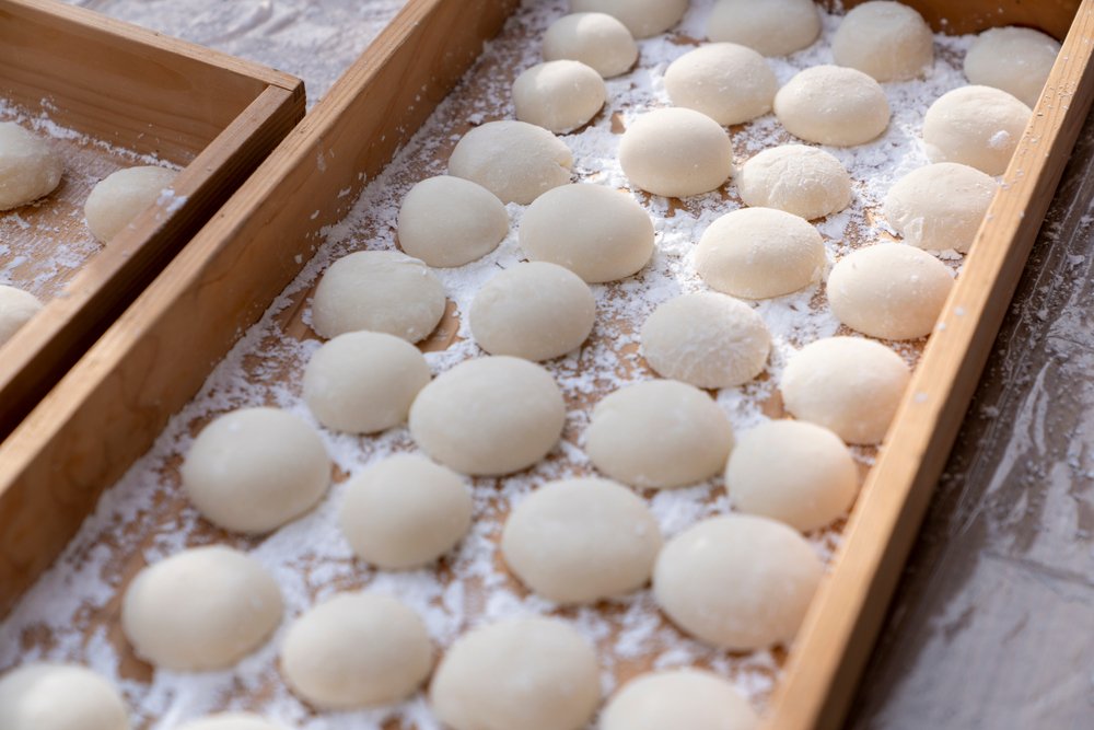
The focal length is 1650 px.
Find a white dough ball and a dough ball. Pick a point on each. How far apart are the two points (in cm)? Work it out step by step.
White dough ball: pixel (200, 609), depth ≈ 59.7 cm
Dough ball: pixel (736, 582), depth ≈ 59.8 cm
Offset in the image plane ≈ 19.5 cm
Depth offset = 59.8 - 59.7 = 0.1 cm
Distance = √(offset in the image plane² + depth offset²) = √(19.5² + 0.1²) = 19.5 cm
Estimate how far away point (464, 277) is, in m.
0.75
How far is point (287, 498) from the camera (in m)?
0.64
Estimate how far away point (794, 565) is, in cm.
60.3
